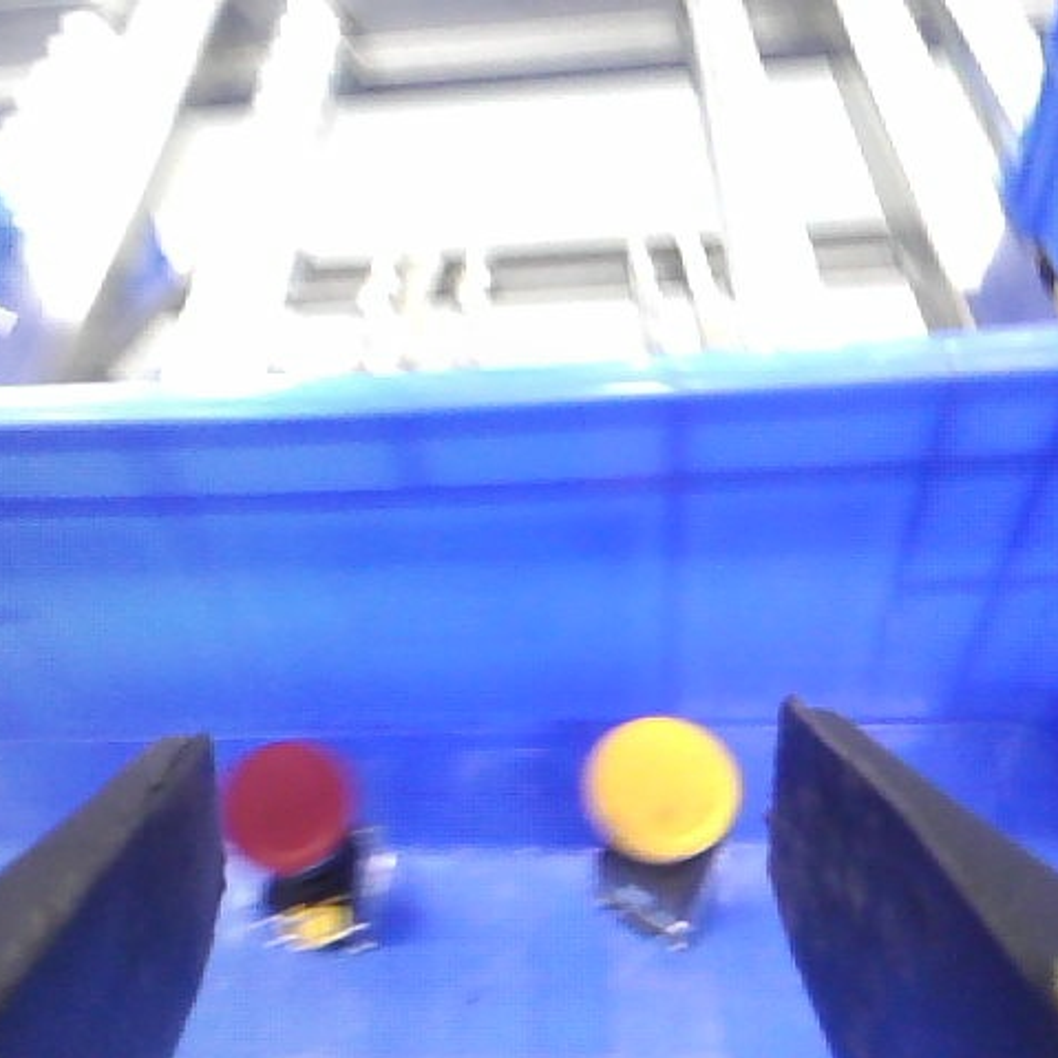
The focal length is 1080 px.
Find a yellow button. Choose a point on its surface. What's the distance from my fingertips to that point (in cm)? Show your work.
Where the fingertips would meet: at (500, 803), depth: about 11.7 cm
Yellow button: at (663, 785), depth: about 28.8 cm
Forward = object depth - fingertip depth = 28.8 - 11.7 = 17.1 cm
Right of the fingertips: about 4.7 cm
Down from the fingertips: about 4.2 cm
Straight-line distance = sqrt(forward^2 + right^2 + down^2) = sqrt(17.1^2 + 4.7^2 + 4.2^2) = 18.2 cm
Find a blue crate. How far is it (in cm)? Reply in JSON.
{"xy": [442, 575], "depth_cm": 32.2}
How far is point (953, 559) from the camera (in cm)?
30.7
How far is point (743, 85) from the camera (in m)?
0.730
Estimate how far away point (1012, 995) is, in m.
0.068
